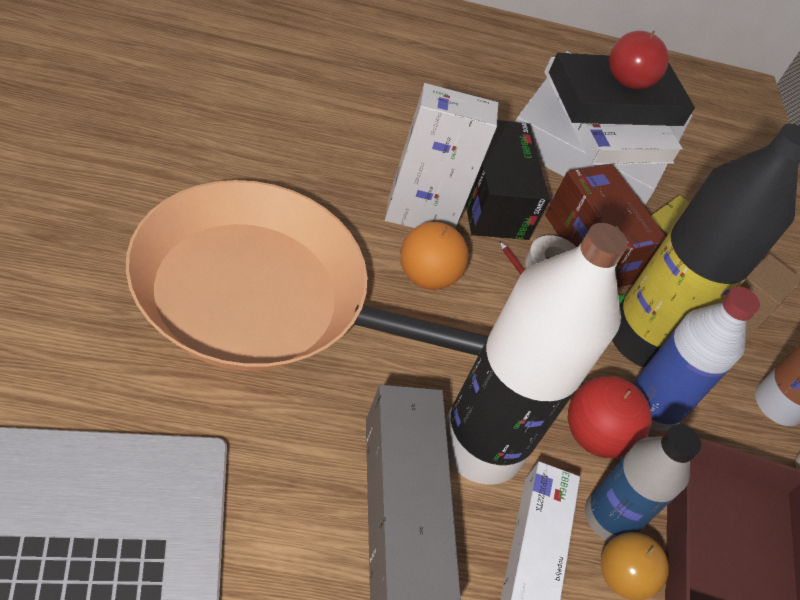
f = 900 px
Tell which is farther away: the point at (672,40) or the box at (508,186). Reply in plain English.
Of the point at (672,40) and the box at (508,186), the one sitting further away is the point at (672,40).
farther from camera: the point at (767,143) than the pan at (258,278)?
Yes.
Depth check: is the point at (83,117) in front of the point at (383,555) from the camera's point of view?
No.
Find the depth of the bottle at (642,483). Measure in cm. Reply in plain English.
From the lens, the bottle at (642,483) is about 78.3 cm away.
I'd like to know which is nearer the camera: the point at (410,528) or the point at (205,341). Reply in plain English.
In this photo, of the point at (410,528) and the point at (205,341), the one closer to the camera is the point at (410,528).
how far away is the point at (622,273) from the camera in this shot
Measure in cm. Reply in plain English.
The point at (622,273) is at a depth of 104.4 cm.
